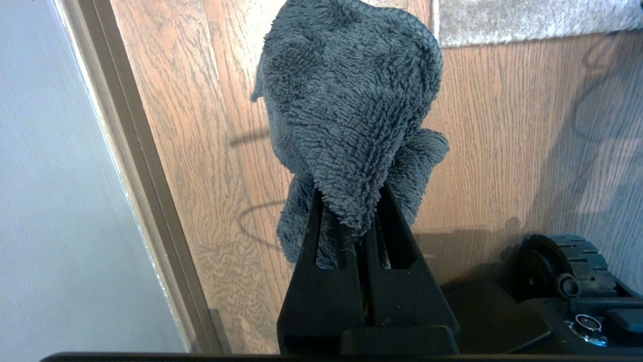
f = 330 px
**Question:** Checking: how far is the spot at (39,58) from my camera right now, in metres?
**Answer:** 0.320

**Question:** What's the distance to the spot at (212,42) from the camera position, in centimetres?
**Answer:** 42.7

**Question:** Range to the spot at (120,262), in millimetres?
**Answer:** 420

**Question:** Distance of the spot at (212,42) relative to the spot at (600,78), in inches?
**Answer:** 20.4

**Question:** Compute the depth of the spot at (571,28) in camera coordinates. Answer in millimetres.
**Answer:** 403

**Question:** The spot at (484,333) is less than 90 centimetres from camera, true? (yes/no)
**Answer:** Yes.

